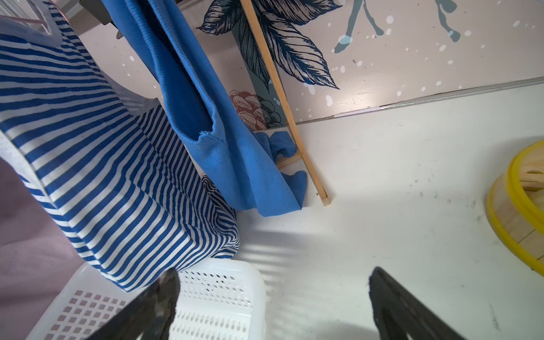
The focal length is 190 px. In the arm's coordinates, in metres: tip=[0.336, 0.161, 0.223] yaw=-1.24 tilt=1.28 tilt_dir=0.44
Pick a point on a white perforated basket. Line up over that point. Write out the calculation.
White perforated basket: at (221, 300)
Spot straight below the gripper: (329, 338)
Offset right in the image: about -0.144 m
Offset up in the image: about 0.041 m
Image right, in the arm's axes = (cos(yaw), sin(yaw)) = (cos(-1.24), sin(-1.24)) = (0.325, -0.946)
Image up, in the arm's axes = (-sin(yaw), cos(yaw)) = (0.946, 0.325)
Move = offset right * image right + offset up * image up = -0.144 * (0.325, -0.946) + 0.041 * (0.946, 0.325) = (-0.008, 0.150) m
Target = tip + move = (0.336, 0.161) + (-0.008, 0.150) = (0.328, 0.311) m
Length of the move = sqrt((-0.008)^2 + 0.150^2) = 0.150 m
Lined up already (within 0.02 m)? 0.150 >= 0.02, so no
